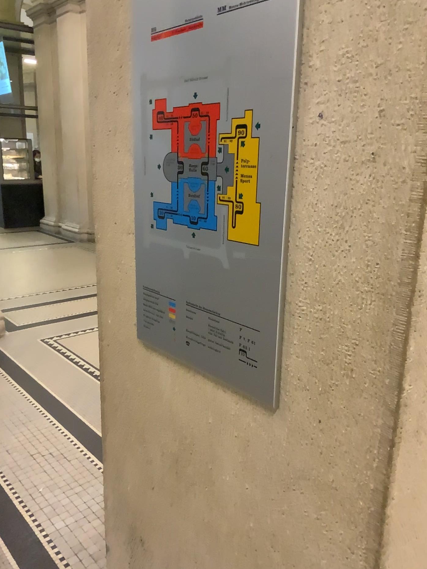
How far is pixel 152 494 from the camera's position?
1.22 metres

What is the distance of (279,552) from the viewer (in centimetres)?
89

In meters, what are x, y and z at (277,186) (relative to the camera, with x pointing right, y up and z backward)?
(0.10, 0.15, -0.75)

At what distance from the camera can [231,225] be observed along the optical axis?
0.84 m

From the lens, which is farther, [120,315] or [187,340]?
[120,315]

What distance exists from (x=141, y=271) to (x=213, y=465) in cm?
43

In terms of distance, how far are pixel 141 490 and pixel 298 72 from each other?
104 cm

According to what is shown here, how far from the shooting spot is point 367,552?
2.44 ft

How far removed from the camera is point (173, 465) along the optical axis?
44.0 inches

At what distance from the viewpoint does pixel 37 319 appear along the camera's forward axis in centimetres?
472

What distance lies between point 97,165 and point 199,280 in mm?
448

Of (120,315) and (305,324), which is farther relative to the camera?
(120,315)

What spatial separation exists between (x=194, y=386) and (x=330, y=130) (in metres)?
0.57

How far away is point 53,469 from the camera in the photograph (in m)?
2.53

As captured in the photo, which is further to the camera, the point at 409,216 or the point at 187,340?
the point at 187,340

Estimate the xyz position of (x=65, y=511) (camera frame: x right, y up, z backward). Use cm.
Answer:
(-67, -103, -223)

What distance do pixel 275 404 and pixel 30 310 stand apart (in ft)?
14.7

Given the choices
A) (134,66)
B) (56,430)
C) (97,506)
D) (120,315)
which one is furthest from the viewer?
(56,430)

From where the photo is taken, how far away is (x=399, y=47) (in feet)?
1.92

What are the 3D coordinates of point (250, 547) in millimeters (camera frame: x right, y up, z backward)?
(70, -509, -953)

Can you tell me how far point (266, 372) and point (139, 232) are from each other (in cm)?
43

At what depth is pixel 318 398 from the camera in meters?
0.77

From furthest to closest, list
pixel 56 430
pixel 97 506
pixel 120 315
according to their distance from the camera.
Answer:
pixel 56 430
pixel 97 506
pixel 120 315
